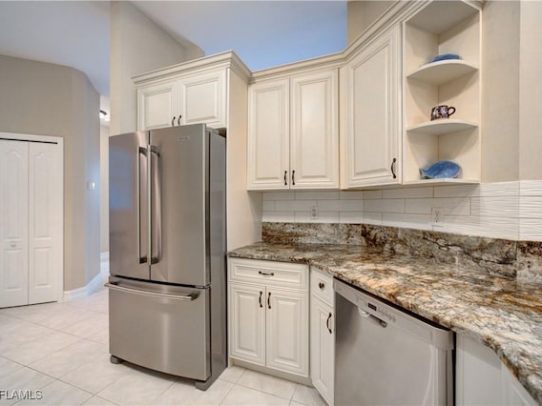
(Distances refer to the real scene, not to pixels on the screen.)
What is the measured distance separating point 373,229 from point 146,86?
2.36m

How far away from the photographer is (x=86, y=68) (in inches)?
137

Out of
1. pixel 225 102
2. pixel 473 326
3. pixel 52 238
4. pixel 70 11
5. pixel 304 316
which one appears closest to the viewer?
pixel 473 326

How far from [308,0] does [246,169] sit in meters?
1.59

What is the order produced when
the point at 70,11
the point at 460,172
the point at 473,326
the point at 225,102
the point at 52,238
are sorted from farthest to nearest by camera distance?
1. the point at 52,238
2. the point at 70,11
3. the point at 225,102
4. the point at 460,172
5. the point at 473,326

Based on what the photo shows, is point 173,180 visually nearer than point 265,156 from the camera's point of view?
Yes

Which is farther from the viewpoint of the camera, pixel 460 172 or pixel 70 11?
pixel 70 11

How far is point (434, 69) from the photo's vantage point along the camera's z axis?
1394mm

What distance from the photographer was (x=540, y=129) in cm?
114

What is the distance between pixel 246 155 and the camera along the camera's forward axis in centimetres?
229

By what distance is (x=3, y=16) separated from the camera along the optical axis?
255 centimetres

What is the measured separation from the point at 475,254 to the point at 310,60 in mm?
1797

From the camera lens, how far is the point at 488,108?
1.32 metres

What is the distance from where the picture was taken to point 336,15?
94.1 inches

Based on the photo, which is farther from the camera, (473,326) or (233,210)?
(233,210)

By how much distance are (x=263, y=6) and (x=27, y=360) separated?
3.62m

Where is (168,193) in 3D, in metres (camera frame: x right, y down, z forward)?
(-0.71, -0.06, 1.81)

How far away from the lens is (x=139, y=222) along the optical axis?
6.14 ft

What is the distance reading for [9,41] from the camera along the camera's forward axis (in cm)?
293

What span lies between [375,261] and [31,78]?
446 centimetres

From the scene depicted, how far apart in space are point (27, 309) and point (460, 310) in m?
4.40

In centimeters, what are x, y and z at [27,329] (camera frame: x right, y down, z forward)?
(-247, 129, 269)

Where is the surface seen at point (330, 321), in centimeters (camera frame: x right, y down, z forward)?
(36, 71, 150)
